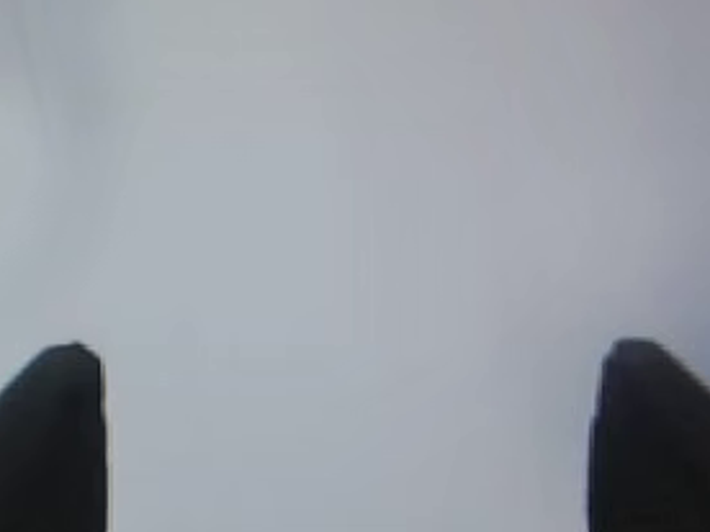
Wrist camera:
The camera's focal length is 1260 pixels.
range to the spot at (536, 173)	33.6cm
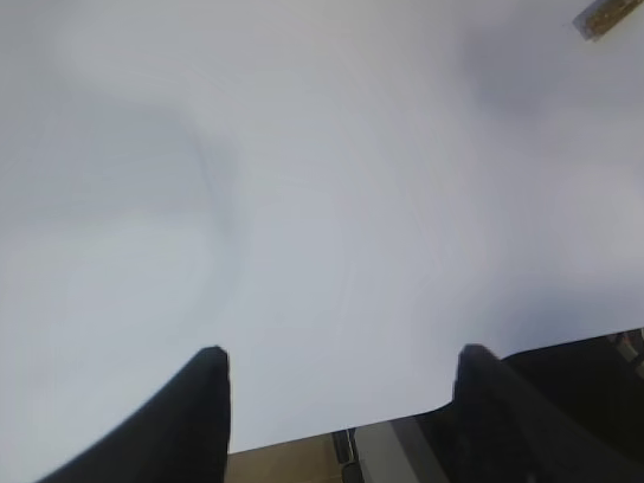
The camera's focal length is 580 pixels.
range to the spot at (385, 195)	33.8cm
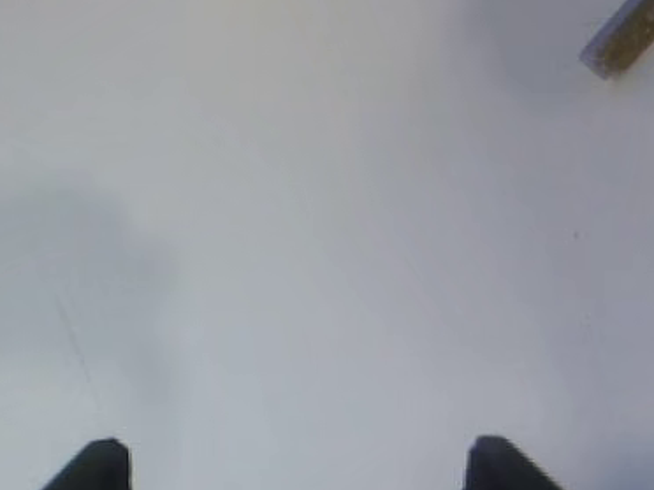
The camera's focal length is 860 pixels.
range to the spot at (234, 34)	34.1cm
